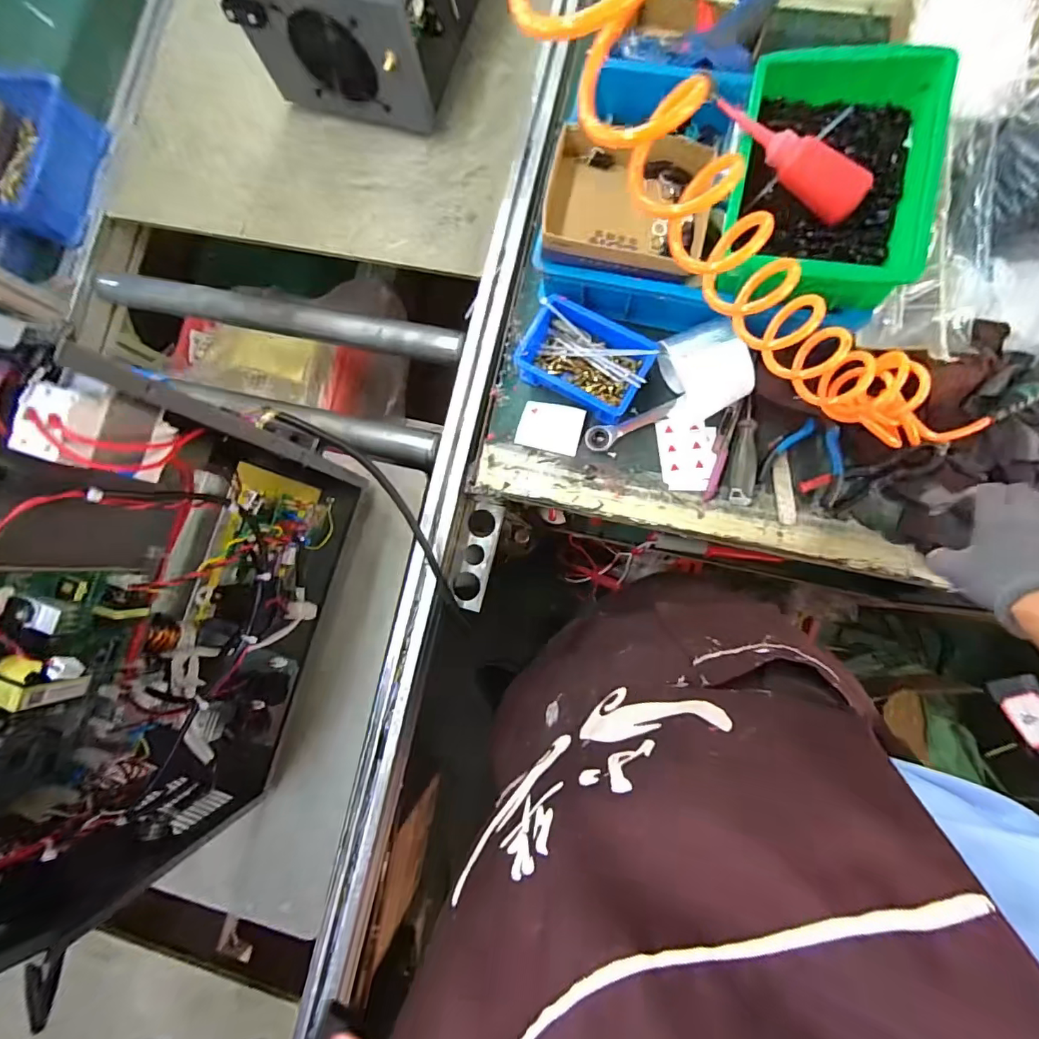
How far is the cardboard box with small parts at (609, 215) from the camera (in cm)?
55.6
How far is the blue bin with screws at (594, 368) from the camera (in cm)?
59.9
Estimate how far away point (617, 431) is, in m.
0.604
